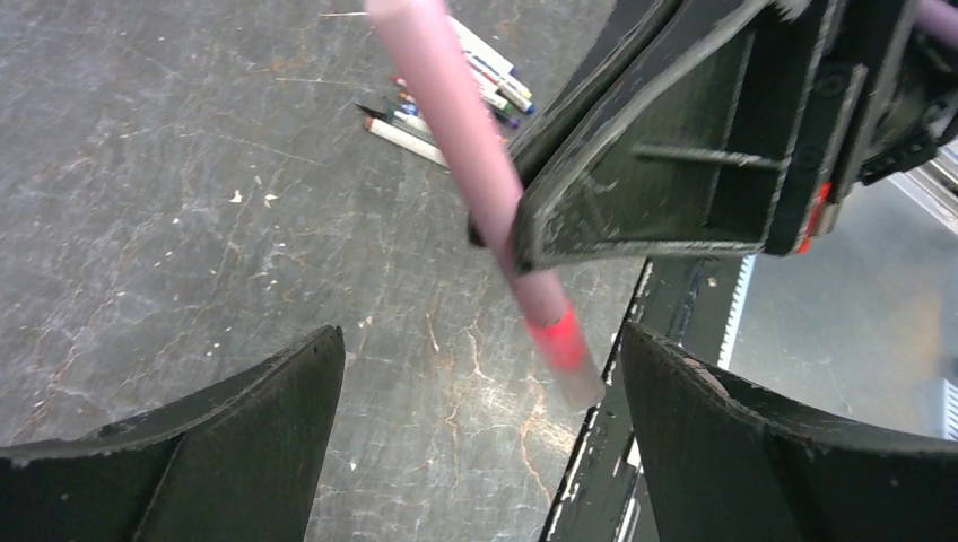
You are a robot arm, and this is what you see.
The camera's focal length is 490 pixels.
(1) what depth is the pink pen at x=477, y=166 at
Use cm.
Solution: 8.9
